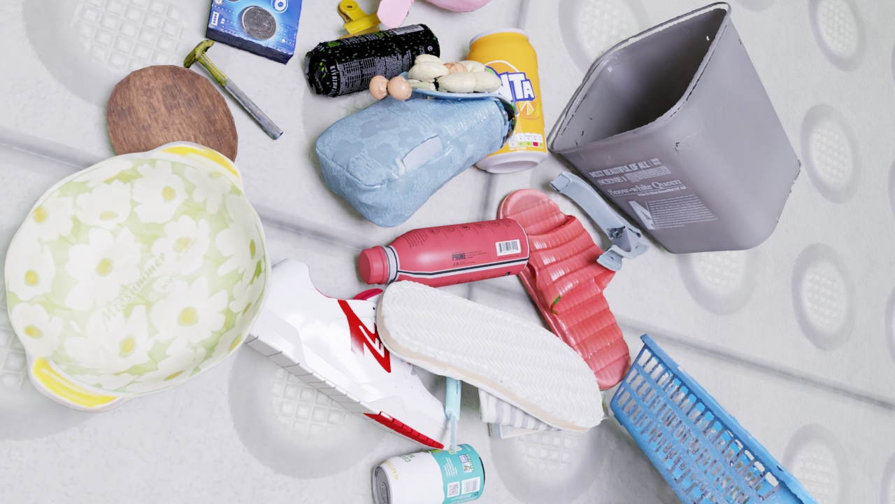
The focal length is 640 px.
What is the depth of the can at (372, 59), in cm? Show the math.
Edge pixels: (305, 74), (439, 46)
Actual size across the line of sight ≈ 13.8 cm
Apparent size = sqrt((439 - 305)^2 + (74 - 46)^2) = 137 px
Depth = focal length * actual size / apparent size = 640 * 13.8 / 137 = 64.5 cm
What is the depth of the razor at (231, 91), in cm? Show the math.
Edge pixels: (187, 54), (283, 133)
Actual size across the line of sight ≈ 11.4 cm
Apparent size = sqrt((283 - 187)^2 + (133 - 54)^2) = 124 px
Depth = focal length * actual size / apparent size = 640 * 11.4 / 124 = 58.8 cm
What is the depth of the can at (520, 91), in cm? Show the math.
Edge pixels: (499, 29), (514, 172)
Actual size across the line of sight ≈ 15.7 cm
Apparent size = sqrt((514 - 499)^2 + (172 - 29)^2) = 144 px
Depth = focal length * actual size / apparent size = 640 * 15.7 / 144 = 69.8 cm
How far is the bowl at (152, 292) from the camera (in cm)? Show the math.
Edge pixels: (8, 318), (261, 227)
Actual size across the line of sight ≈ 21.4 cm
Apparent size = sqrt((261 - 8)^2 + (318 - 227)^2) = 269 px
Depth = focal length * actual size / apparent size = 640 * 21.4 / 269 = 50.9 cm
